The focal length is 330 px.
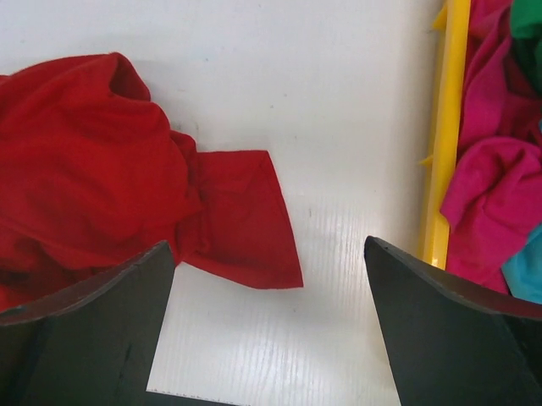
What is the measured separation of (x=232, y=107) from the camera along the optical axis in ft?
0.983

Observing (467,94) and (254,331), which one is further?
(254,331)

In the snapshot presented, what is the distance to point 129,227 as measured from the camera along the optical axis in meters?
0.241

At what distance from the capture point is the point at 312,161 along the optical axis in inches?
11.38

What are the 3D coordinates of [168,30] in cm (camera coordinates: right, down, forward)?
(-9.8, -16.9, 31.2)

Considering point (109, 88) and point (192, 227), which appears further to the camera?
point (192, 227)

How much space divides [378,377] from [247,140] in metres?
0.228

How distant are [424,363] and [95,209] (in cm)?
21.3

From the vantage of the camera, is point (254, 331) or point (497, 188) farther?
point (254, 331)

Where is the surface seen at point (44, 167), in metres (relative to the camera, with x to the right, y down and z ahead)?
(-0.147, -0.026, 0.211)

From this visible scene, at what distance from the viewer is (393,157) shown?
0.934 feet

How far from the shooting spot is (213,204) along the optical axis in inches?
11.39

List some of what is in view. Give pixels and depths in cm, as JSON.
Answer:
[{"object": "pinkish-red t-shirt", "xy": [491, 169], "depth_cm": 21.7}]

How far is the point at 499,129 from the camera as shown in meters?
0.220

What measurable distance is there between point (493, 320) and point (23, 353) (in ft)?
0.291

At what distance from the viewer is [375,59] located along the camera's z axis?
29.5 centimetres

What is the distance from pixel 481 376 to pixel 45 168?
0.245 m

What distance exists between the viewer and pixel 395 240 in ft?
0.910
